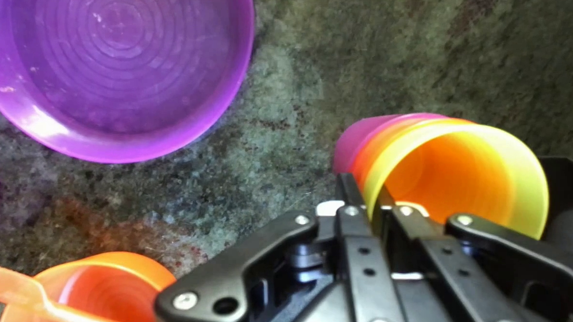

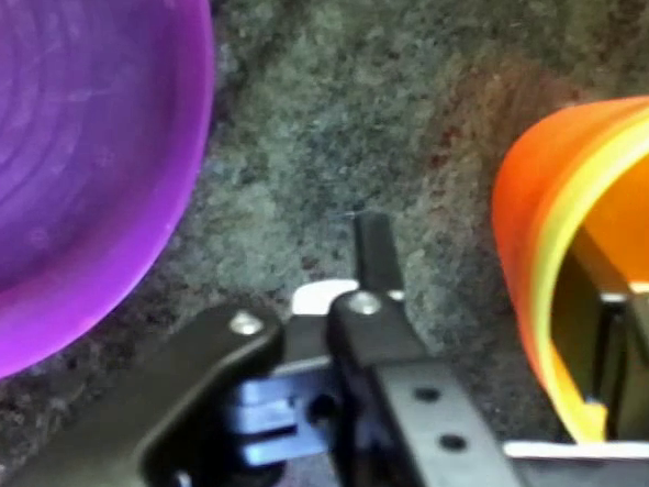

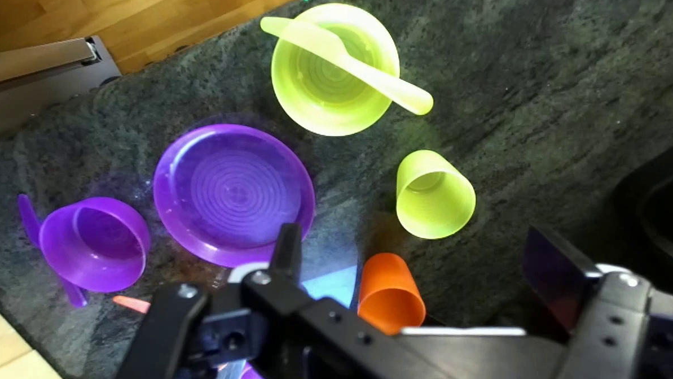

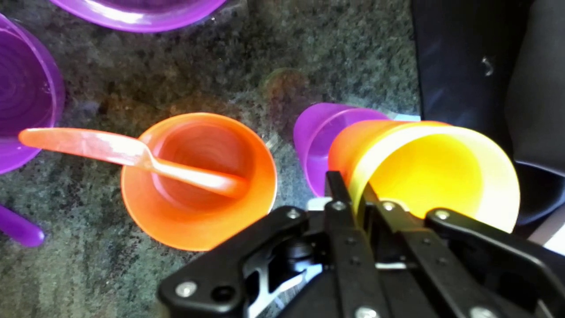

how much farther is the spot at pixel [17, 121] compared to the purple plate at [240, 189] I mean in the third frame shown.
0.437 metres, approximately.
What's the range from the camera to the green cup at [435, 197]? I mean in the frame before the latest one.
I'd say 0.473 metres.
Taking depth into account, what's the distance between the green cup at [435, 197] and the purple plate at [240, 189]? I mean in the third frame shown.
Best guess: 0.227 metres.
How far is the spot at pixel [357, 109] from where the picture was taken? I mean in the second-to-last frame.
Maybe 0.439 metres.
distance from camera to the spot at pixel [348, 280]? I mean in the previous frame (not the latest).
Depth: 0.548 metres.
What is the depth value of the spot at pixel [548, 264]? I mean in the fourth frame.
Maybe 0.094 metres.
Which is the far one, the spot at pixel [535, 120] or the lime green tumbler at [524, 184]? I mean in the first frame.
The spot at pixel [535, 120], I'd say.
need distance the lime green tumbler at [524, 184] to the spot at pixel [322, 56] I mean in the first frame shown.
approx 0.152 metres
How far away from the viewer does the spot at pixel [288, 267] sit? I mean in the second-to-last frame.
Approximately 0.125 metres.
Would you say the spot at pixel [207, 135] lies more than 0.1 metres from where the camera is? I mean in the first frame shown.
Yes.
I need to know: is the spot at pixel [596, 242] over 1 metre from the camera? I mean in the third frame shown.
No.
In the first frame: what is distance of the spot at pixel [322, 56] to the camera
Looks like 0.253 metres.
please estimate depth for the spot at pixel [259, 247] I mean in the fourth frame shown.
Around 0.101 metres.
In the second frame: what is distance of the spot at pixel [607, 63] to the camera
I'd say 0.231 metres.
